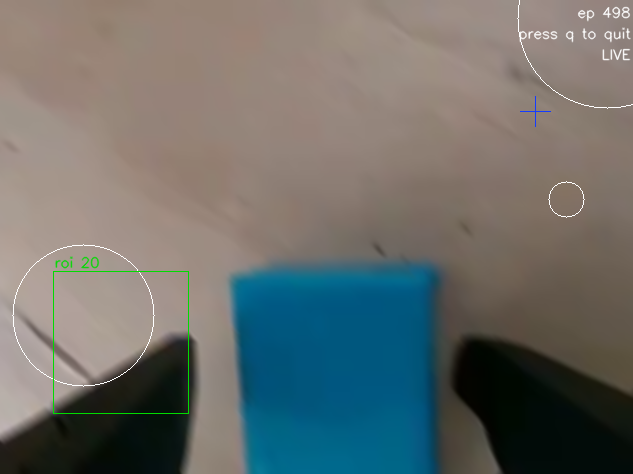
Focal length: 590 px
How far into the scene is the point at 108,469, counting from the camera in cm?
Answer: 6.5
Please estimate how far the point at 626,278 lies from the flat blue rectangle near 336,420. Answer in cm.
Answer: 4.9
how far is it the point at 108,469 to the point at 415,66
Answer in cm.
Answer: 7.4
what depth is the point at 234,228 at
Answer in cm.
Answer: 11.0
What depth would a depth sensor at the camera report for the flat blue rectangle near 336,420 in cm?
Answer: 9.1
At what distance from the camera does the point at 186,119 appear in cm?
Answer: 11.0
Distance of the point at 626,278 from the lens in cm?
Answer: 9.2
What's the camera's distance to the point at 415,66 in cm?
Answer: 9.7
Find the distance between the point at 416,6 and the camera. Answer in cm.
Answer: 9.6
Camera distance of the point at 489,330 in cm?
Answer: 9.9
